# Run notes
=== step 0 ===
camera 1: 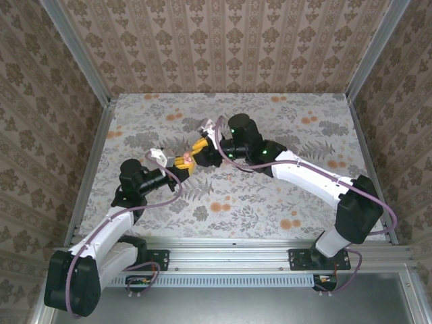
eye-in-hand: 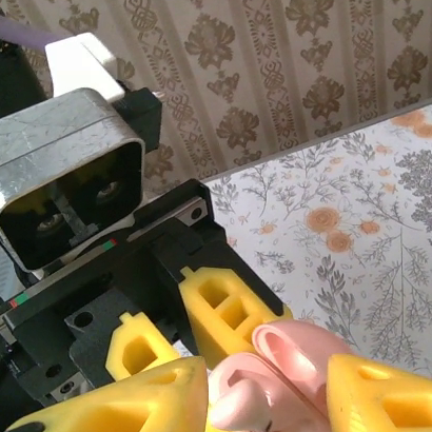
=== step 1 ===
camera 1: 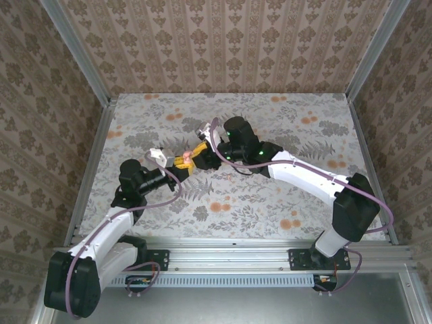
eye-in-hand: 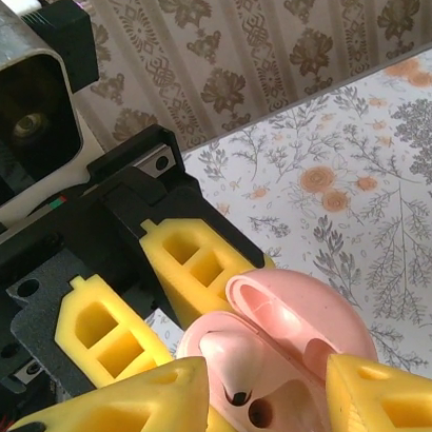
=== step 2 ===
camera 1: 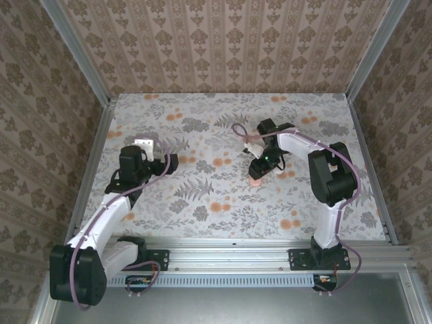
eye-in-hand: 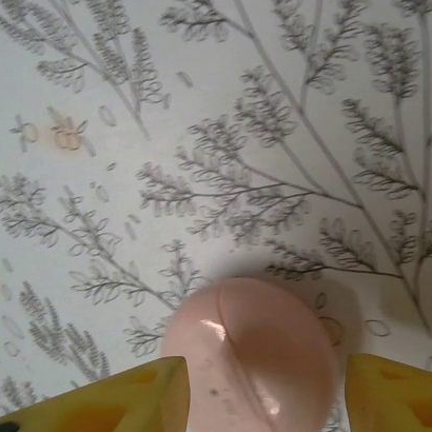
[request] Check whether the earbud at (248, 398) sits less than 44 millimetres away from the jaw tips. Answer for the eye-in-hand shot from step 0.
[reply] Yes.
